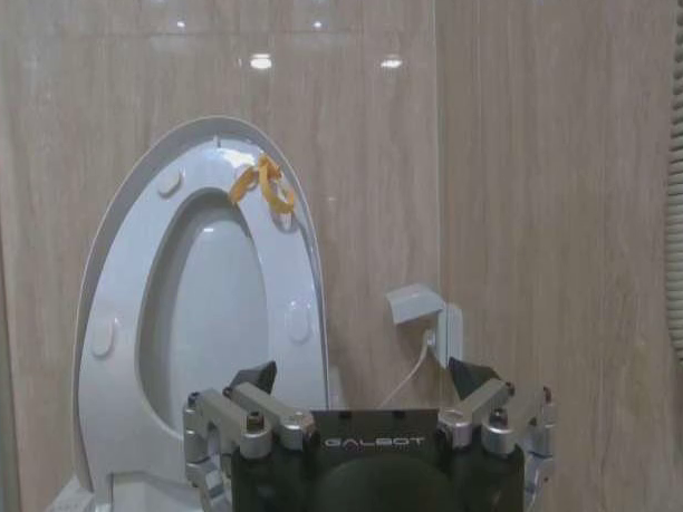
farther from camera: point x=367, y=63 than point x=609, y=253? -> yes
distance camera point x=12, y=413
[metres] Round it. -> 0.89
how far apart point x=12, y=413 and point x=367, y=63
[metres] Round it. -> 1.09
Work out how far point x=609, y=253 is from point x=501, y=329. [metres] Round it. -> 0.25
